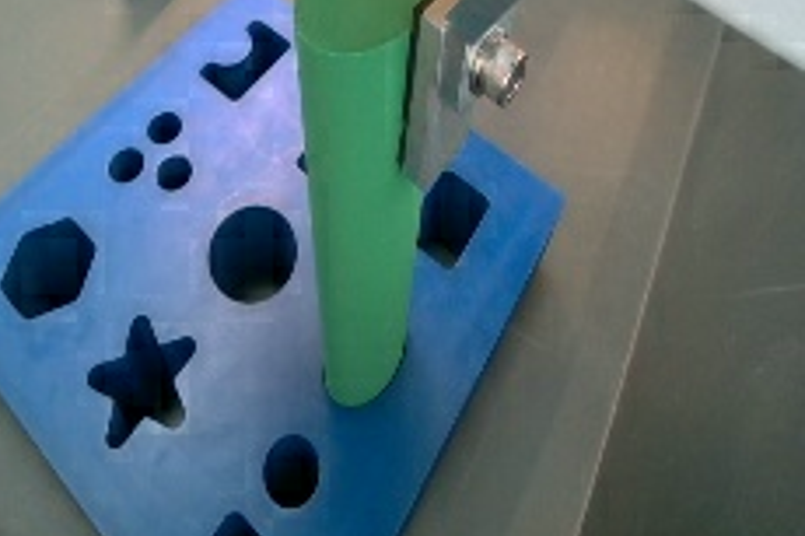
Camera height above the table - 27.1 cm
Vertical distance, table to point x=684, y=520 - 5.9 cm
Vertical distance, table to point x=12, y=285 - 4.2 cm
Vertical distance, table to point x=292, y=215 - 4.9 cm
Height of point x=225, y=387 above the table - 4.9 cm
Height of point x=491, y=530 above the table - 0.0 cm
